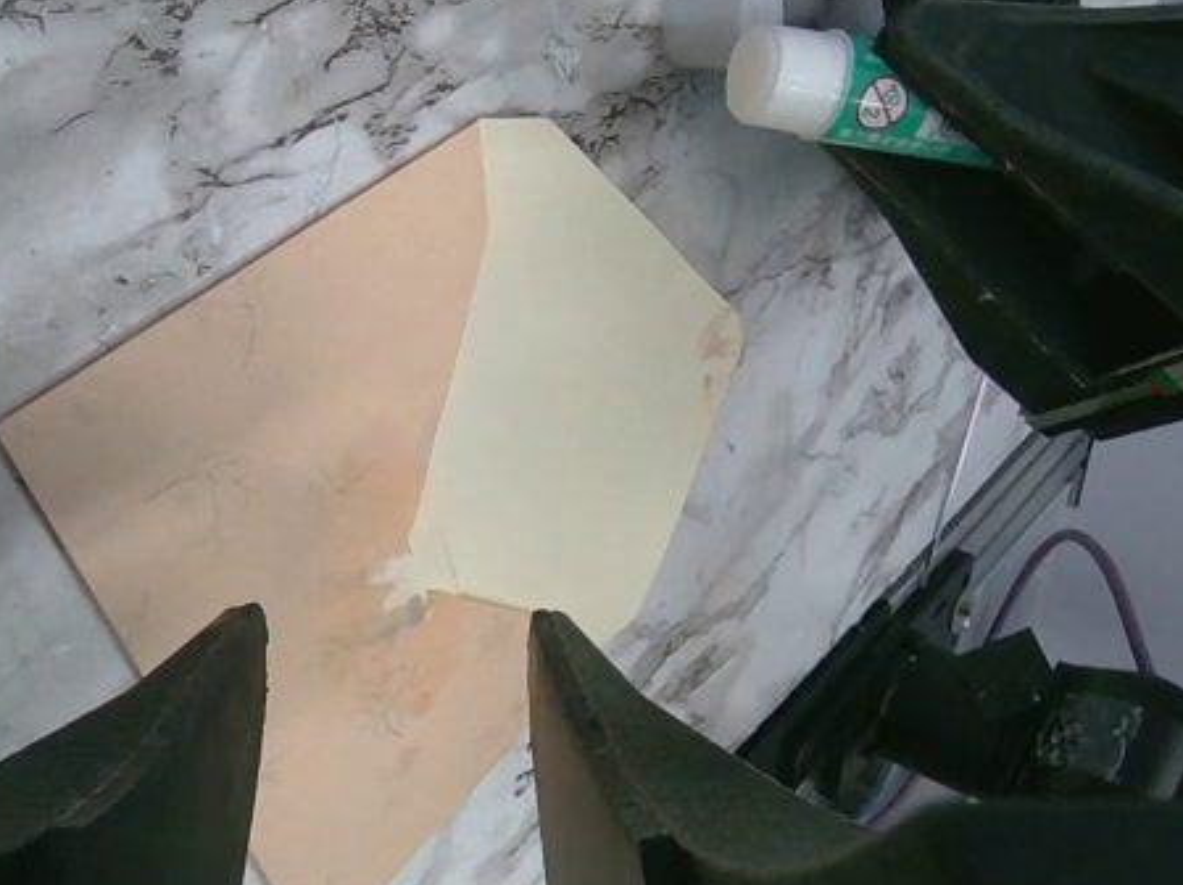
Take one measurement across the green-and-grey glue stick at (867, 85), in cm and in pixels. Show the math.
Actual size ~ 1.6 cm
Opposite edges: (858, 145), (872, 52)
Size in pixels = sqrt((872 - 858)**2 + (145 - 52)**2) = 94 px
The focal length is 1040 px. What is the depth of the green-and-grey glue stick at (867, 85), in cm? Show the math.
Depth = focal length * actual size / size in pixels = 1040 * 1.6 / 94 = 17.7 cm
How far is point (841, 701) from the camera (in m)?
0.470
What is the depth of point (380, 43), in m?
0.185
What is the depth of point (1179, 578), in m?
0.692
